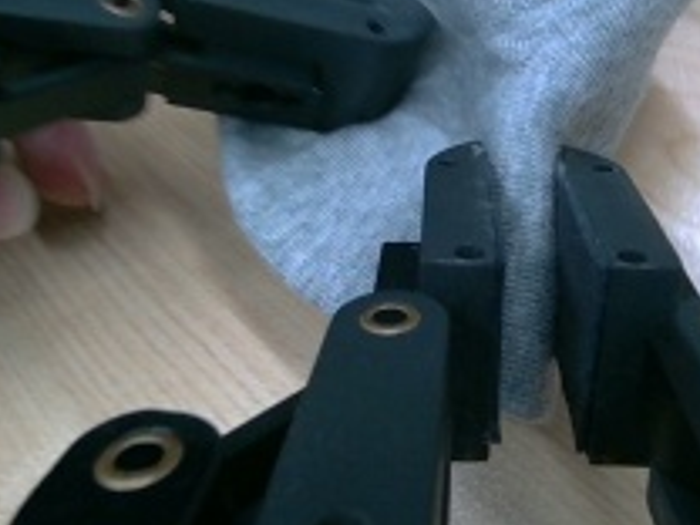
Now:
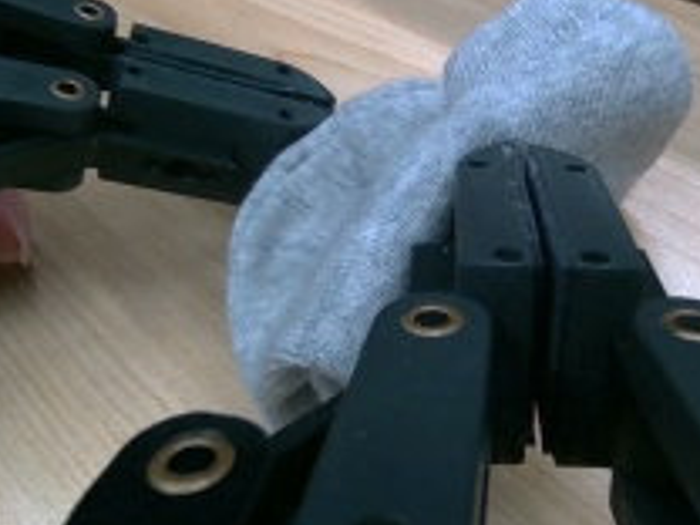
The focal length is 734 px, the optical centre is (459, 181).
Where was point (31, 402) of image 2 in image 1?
[70, 347]
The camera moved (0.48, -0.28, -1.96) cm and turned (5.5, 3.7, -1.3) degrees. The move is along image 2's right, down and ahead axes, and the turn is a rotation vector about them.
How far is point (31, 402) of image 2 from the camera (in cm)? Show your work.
Same point in image 1: (70, 347)
Lens distortion: small
Without the rotation = (70, 347) rotated by (-5.5, -3.7, 1.3) degrees = (-10, 421)
Parallax in x = -10 - 31 = -41 px
Pixels from centre = -10 - 459 = -469 px
Depth = (focal length × move right - pixels from centre × move ahead) / parallax = (734 × 0.48 - (-469) × (-1.96)) / (-41) = (352.32 - 919.24) / (-41) = -566.92 / (-41) = 13.8 cm
